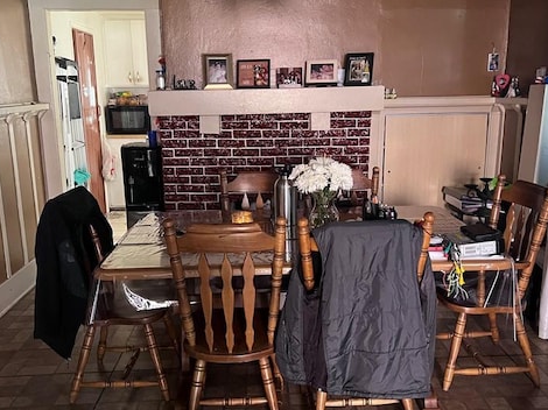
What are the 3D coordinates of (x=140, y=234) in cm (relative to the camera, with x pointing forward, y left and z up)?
(253, 64, -14)

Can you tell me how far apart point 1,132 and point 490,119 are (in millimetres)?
3361

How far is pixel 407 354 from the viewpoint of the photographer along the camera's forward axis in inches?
72.9

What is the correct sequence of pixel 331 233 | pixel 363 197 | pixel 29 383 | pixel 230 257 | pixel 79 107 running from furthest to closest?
pixel 79 107, pixel 363 197, pixel 29 383, pixel 230 257, pixel 331 233

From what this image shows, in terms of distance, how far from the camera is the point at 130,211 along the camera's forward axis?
4.55 meters

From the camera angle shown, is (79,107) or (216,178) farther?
(79,107)

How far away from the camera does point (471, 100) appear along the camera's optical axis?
12.4ft

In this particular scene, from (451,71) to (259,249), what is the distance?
8.71 feet

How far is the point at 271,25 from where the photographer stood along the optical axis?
3688 millimetres

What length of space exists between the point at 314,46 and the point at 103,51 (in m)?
3.20

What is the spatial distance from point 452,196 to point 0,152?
3054 millimetres

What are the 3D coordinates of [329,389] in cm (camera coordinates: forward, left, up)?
(187, -20, -66)

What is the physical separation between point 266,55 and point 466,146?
1.64 metres

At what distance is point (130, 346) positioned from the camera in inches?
106

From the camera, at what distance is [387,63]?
12.4 ft

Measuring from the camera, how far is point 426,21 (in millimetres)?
3726

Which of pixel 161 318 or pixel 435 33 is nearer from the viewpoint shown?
pixel 161 318

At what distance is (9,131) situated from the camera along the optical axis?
3436mm

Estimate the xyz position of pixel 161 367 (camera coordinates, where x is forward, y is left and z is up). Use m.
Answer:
(2.36, 0.51, -0.73)

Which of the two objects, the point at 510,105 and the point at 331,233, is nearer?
the point at 331,233

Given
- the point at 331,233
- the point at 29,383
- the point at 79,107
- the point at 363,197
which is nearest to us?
the point at 331,233

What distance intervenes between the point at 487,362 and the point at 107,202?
4.66 metres

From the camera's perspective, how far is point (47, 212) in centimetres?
216
